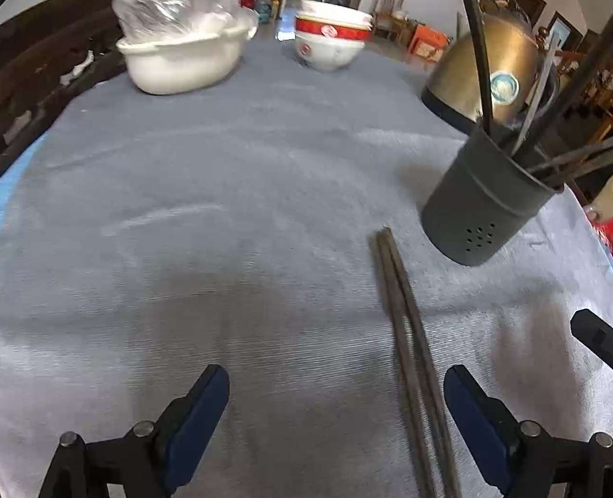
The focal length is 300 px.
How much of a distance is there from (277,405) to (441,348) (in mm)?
112

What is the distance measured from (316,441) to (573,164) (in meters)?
0.251

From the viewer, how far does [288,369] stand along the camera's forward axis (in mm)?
152

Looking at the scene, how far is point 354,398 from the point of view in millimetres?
147

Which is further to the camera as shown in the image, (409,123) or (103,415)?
(409,123)

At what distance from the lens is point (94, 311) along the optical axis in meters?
0.151

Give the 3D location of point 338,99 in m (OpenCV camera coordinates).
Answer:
(0.037, -0.199, 0.352)

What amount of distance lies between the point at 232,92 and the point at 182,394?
34.0cm

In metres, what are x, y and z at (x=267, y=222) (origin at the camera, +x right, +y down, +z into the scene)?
(-0.028, -0.019, 0.211)

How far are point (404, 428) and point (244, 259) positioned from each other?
0.145 metres

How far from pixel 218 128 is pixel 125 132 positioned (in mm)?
109

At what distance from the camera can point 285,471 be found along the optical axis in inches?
4.65

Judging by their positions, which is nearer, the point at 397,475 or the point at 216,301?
the point at 397,475

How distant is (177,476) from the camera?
5.8cm

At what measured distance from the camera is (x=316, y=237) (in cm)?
21.0

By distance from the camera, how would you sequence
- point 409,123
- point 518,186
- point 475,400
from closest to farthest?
point 475,400, point 518,186, point 409,123

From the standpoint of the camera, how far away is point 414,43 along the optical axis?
10.146 ft

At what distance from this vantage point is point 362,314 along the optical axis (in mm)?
178

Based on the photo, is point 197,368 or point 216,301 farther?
point 216,301

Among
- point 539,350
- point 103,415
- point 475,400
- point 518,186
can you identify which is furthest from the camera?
point 539,350

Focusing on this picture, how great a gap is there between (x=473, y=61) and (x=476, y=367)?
15.77 inches

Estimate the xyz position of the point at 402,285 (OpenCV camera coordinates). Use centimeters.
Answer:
(6.5, 2.4, 19.0)

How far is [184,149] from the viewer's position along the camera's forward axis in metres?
0.250
